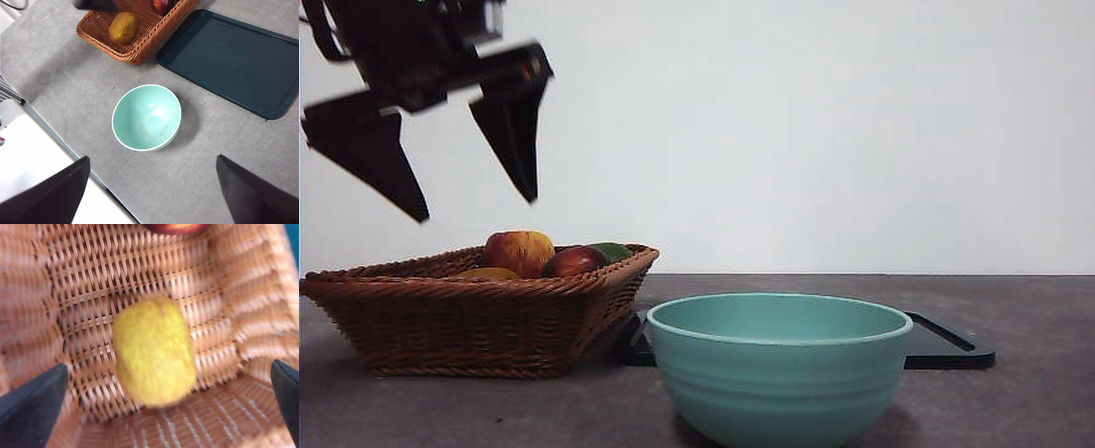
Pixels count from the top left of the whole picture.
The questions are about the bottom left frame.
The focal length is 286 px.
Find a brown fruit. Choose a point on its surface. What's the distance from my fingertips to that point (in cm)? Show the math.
Where the fingertips would meet: at (172, 369), depth: about 12.3 cm
Brown fruit: at (152, 349), depth: about 17.3 cm
Ahead = object depth - fingertip depth = 17.3 - 12.3 = 5.0 cm
Right of the fingertips: about -1.2 cm
Down from the fingertips: about 0.0 cm
Total distance = sqrt(ahead^2 + right^2 + down^2) = sqrt(5.0^2 + (-1.2)^2 + 0.0^2) = 5.1 cm
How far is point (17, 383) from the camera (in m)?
0.166
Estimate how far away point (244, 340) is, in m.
0.226
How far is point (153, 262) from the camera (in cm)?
23.2
